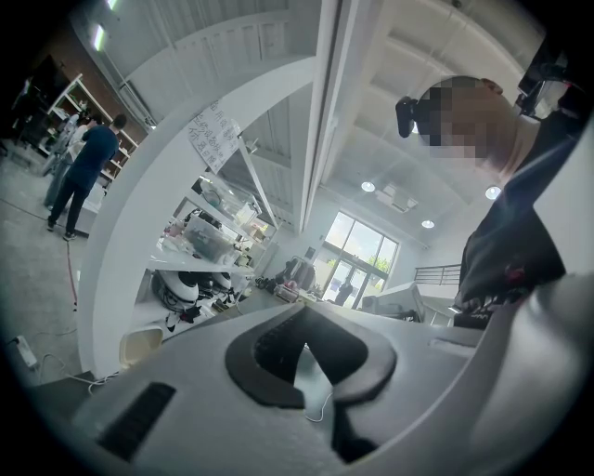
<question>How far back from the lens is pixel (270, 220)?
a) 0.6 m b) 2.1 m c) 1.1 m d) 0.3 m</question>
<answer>b) 2.1 m</answer>
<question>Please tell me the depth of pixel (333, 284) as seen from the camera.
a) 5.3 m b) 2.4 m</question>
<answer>a) 5.3 m</answer>
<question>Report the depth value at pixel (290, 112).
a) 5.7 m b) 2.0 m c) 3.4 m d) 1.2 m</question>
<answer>d) 1.2 m</answer>
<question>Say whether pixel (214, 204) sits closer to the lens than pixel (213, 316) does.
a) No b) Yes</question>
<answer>b) Yes</answer>
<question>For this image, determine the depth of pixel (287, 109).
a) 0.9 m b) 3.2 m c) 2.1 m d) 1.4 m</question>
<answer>d) 1.4 m</answer>
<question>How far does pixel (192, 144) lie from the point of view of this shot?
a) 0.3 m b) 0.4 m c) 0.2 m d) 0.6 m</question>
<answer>b) 0.4 m</answer>
